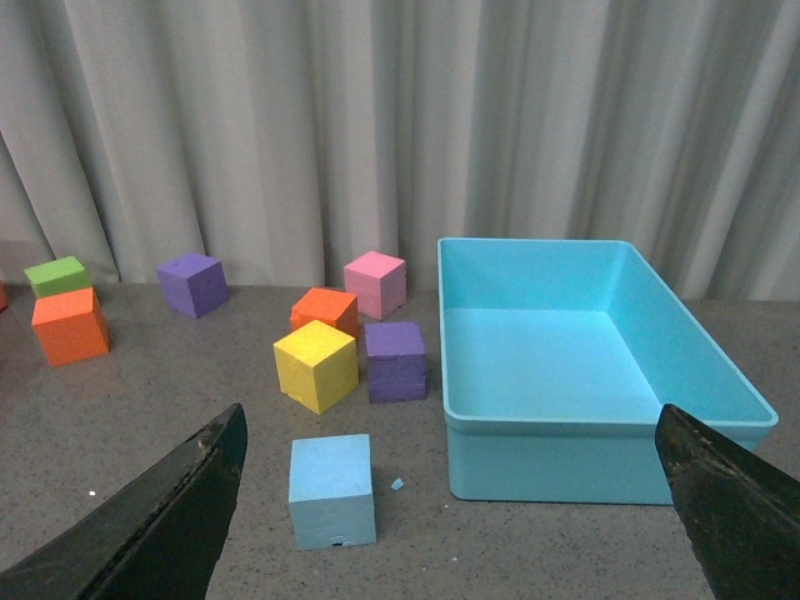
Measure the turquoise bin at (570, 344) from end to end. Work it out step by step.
Real size ≈ 28.0 cm
Endpoints: (443, 369), (741, 374)
Size in pixels = √((741 − 443)² + (374 − 369)²) = 298 px
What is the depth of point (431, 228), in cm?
71.8
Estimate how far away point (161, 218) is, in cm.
67.4
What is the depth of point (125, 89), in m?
0.585
